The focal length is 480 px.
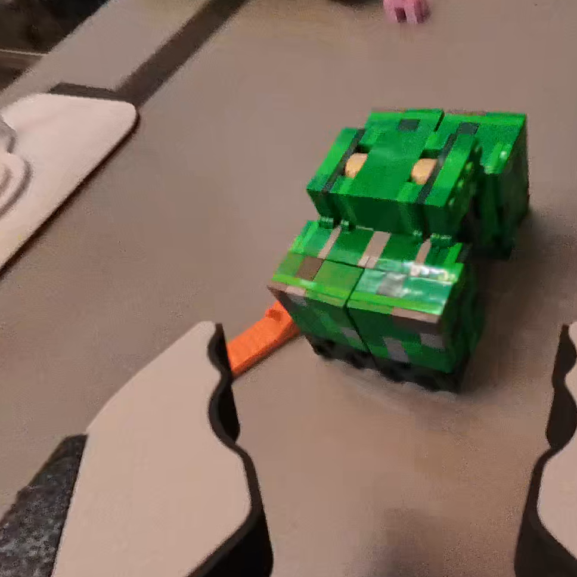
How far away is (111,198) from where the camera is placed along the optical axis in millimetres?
356

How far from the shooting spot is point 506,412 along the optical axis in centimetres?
15.9

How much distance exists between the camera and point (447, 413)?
169mm

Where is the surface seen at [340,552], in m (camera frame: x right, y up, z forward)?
(0.018, -0.093, 0.156)

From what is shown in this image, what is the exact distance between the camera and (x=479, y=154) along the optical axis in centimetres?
15.8

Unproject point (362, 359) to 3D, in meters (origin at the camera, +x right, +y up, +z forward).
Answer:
(0.031, -0.029, 0.190)

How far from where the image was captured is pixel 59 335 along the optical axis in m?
0.29

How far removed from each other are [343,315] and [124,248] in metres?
0.19

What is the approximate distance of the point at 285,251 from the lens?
0.852 feet

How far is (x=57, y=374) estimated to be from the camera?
274 millimetres

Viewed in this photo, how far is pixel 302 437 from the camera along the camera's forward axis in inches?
7.50

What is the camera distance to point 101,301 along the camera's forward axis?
0.30 m

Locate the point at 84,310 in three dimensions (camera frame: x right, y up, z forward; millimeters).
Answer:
(-106, -16, 296)
